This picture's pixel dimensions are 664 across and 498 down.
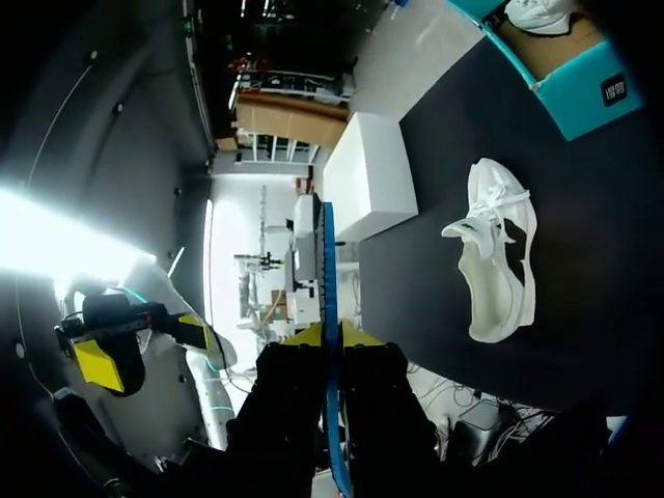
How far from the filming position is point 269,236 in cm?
416.8

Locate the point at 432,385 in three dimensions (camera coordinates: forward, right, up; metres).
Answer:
(1.319, 0.760, -1.089)

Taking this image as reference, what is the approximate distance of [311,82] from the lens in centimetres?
269.3

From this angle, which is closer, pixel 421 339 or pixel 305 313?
pixel 421 339

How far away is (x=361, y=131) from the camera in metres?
0.52

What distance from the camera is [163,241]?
3.37 meters

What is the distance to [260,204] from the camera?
181.64 inches

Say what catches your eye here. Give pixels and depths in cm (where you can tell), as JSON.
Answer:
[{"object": "shoe", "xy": [498, 255], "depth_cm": 22.3}, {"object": "insole", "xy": [327, 292]}]

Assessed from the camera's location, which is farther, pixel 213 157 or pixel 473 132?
pixel 213 157

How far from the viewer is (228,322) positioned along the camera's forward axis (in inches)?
166.05

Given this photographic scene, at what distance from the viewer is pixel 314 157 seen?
4719mm

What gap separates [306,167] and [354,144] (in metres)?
4.77

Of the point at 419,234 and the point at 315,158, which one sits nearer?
the point at 419,234

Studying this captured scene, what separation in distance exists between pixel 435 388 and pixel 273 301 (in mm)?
3434

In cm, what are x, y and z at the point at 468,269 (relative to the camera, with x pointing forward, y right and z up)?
(26.9, 19.1, -3.5)

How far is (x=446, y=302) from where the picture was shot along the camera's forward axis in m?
0.43

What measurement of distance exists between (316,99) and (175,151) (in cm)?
297.9

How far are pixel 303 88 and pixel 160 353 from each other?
4.67 m
